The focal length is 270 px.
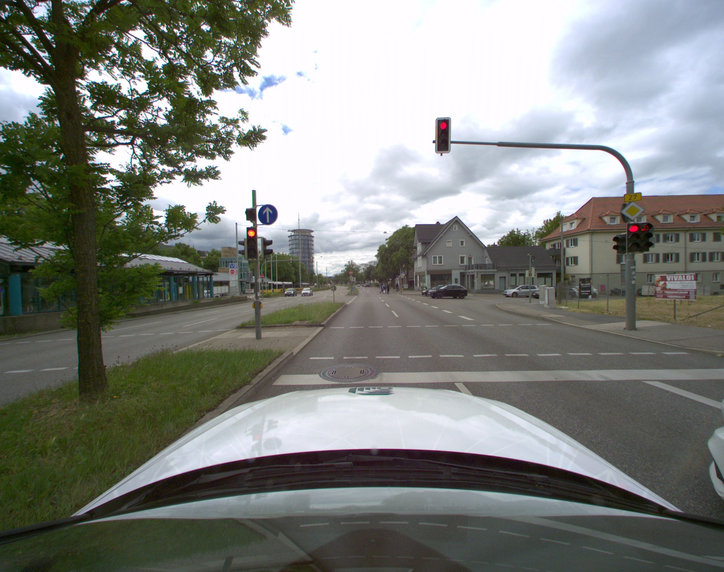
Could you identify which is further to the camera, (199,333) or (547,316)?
(547,316)

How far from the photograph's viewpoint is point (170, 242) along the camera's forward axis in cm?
363

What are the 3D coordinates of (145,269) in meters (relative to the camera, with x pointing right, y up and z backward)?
(-2.82, 0.18, -3.45)

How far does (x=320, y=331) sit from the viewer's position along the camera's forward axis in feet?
29.3

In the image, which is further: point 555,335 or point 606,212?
point 606,212

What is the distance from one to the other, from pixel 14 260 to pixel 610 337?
22.5 metres

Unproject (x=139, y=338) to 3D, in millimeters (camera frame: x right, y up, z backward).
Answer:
(-7627, -1772, -9074)

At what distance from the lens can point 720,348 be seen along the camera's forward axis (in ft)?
19.3

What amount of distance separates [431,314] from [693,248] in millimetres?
51762

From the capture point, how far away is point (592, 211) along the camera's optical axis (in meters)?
41.9

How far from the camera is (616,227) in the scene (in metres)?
38.7

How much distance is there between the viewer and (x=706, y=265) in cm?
3956

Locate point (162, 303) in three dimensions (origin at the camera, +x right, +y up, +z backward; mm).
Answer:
(-15491, -1441, -20507)

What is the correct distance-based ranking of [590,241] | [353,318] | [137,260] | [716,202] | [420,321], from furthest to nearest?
[716,202]
[590,241]
[353,318]
[420,321]
[137,260]

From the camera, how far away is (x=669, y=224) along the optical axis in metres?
39.4

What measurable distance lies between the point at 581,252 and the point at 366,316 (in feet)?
143

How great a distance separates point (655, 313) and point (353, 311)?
42.3 feet

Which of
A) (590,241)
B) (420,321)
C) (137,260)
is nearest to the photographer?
(137,260)

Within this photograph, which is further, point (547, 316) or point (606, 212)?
point (606, 212)

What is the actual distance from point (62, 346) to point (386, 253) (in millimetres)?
58839

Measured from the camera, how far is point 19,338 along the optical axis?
35.3 ft

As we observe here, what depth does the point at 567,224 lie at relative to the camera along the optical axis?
4456 centimetres

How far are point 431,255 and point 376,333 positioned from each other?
36957 mm
